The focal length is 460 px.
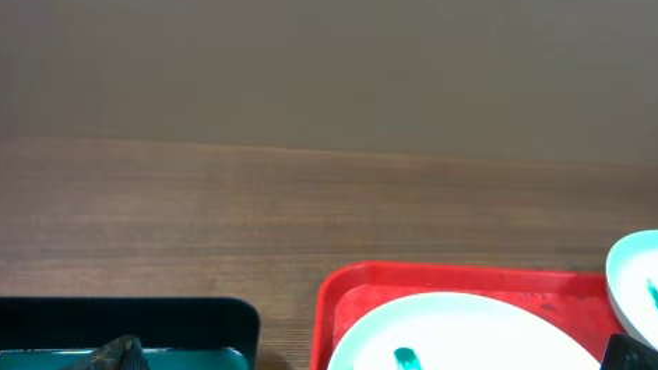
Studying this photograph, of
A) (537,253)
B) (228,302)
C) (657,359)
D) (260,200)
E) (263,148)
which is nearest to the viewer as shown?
(657,359)

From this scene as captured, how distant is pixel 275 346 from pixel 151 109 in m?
0.395

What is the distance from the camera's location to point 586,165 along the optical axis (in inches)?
24.49

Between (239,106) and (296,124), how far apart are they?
0.246 ft

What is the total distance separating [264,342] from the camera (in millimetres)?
323

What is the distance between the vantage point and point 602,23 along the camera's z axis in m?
0.528

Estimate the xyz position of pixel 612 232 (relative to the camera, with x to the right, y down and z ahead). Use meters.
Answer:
(0.313, 0.052, 0.467)

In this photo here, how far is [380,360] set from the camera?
0.306 metres

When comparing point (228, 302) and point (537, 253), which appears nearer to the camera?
point (228, 302)

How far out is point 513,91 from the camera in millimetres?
575

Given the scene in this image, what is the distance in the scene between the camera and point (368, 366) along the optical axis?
11.80 inches

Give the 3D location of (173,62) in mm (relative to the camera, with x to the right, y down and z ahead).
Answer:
(-183, -147, 568)

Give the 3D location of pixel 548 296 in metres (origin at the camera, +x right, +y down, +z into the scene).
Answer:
(0.188, 0.096, 0.368)

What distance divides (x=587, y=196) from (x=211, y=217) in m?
0.446

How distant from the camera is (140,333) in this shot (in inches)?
11.83

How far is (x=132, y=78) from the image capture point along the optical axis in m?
0.579

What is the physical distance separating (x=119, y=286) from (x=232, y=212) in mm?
134

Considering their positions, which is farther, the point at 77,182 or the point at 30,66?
the point at 30,66

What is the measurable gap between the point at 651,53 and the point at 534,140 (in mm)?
179

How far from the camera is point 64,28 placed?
55.3 centimetres

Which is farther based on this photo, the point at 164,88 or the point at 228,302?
the point at 164,88

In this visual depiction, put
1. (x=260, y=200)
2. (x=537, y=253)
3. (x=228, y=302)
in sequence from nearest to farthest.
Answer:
(x=228, y=302) → (x=537, y=253) → (x=260, y=200)

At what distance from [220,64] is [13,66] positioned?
24.0cm
